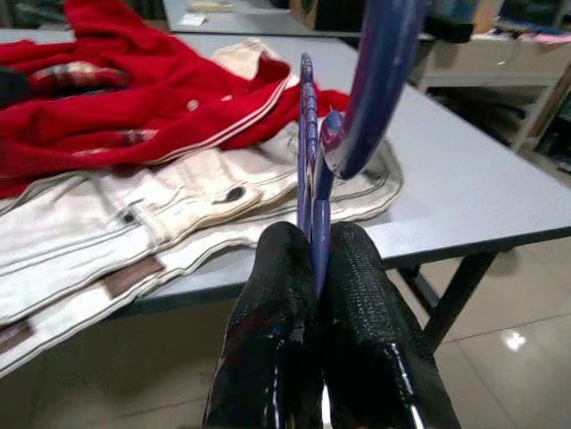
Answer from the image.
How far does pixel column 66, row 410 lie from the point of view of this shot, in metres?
It's roughly 0.815 metres from the lens.

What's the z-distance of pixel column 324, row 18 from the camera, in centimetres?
Maybe 88.4 centimetres.

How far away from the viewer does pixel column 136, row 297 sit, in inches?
Its depth is about 8.8 inches.

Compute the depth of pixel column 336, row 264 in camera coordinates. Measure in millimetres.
73 millimetres or so.

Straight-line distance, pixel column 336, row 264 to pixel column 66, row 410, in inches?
It's about 39.3 inches.

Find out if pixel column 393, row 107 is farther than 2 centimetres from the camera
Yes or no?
yes

